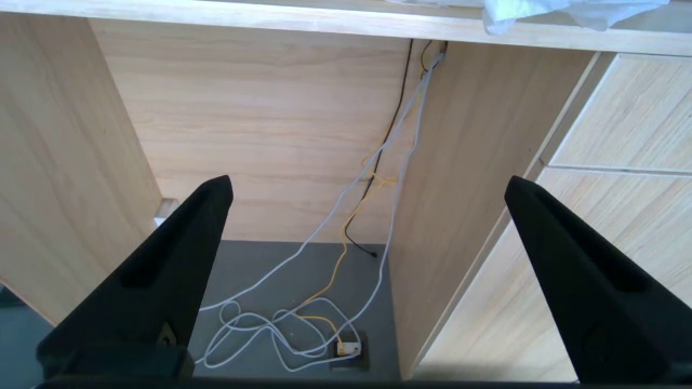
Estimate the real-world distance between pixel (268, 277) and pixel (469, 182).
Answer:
74.9 cm
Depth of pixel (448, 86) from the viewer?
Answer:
68.7 cm
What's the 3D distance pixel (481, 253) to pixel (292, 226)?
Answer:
73.0 cm
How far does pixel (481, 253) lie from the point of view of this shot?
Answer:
53.6 cm
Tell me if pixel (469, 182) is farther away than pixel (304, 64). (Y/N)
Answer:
N
